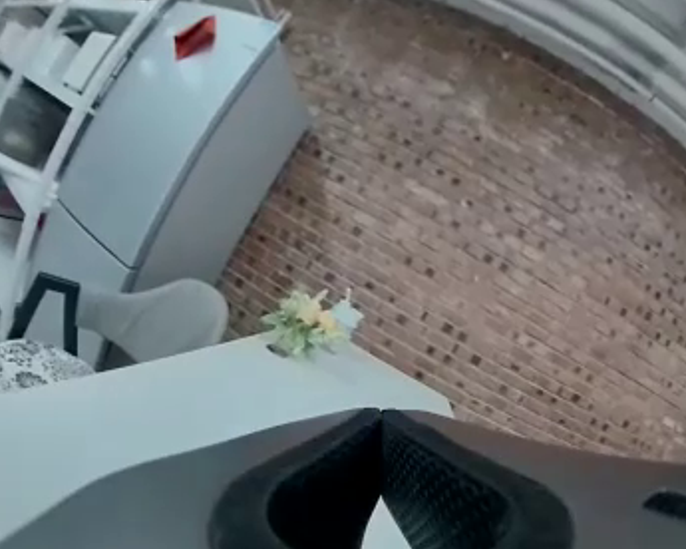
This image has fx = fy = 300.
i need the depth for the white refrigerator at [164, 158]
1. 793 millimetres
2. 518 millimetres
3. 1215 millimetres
1. 793 millimetres
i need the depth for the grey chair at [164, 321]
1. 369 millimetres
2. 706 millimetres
2. 706 millimetres
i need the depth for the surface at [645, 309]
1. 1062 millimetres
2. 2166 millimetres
1. 1062 millimetres
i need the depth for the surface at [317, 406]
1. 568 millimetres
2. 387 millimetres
1. 568 millimetres
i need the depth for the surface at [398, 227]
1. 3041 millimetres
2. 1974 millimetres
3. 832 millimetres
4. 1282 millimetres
4. 1282 millimetres
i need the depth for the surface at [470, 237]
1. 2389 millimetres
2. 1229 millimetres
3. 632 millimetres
2. 1229 millimetres
